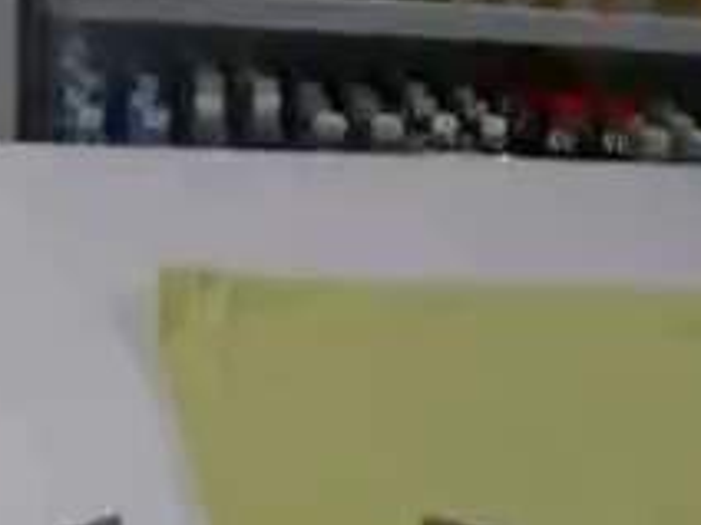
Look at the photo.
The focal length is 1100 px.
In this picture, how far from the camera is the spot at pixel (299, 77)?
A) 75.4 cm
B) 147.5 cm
B)
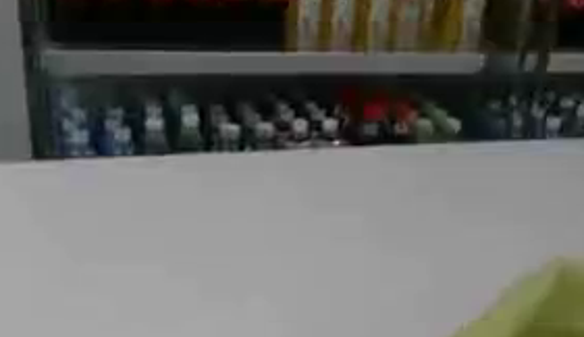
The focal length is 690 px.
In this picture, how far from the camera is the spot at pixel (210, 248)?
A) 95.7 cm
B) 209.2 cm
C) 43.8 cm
C)
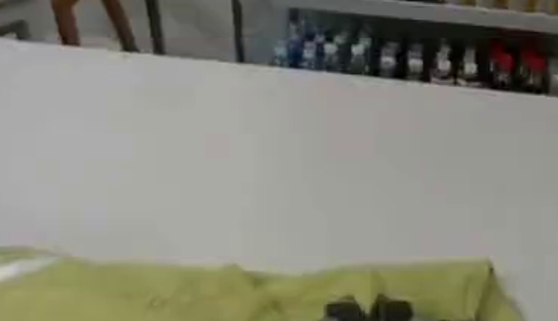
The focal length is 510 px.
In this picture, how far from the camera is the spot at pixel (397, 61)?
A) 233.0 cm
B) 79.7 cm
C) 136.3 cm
C)
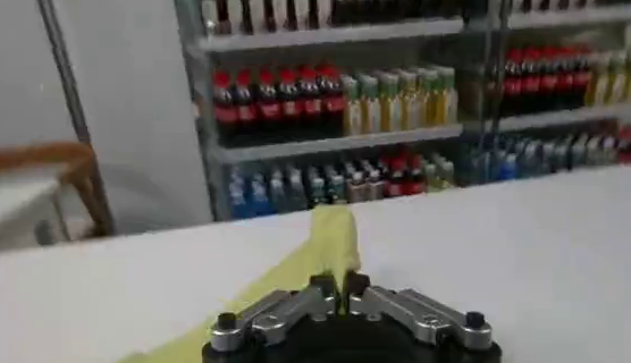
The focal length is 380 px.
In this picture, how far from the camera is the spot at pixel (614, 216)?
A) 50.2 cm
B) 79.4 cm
A)
